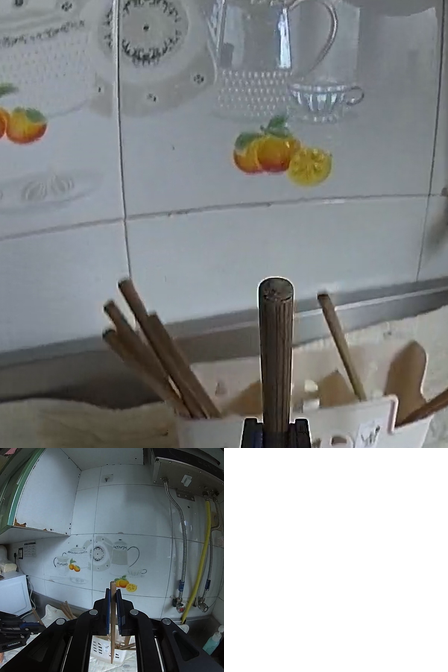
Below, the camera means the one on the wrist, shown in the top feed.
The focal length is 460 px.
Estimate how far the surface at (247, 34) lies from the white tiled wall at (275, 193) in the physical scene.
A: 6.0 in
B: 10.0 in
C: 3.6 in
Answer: A: 6.0 in
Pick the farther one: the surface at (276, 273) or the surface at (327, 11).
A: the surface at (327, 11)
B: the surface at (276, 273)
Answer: B: the surface at (276, 273)
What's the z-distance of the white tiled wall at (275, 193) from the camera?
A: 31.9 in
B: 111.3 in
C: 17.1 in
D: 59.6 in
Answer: C: 17.1 in
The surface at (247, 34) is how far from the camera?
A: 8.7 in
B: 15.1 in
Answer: B: 15.1 in
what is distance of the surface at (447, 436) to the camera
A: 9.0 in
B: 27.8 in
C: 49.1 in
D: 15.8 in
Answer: D: 15.8 in
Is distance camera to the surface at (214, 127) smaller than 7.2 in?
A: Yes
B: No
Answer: B: No
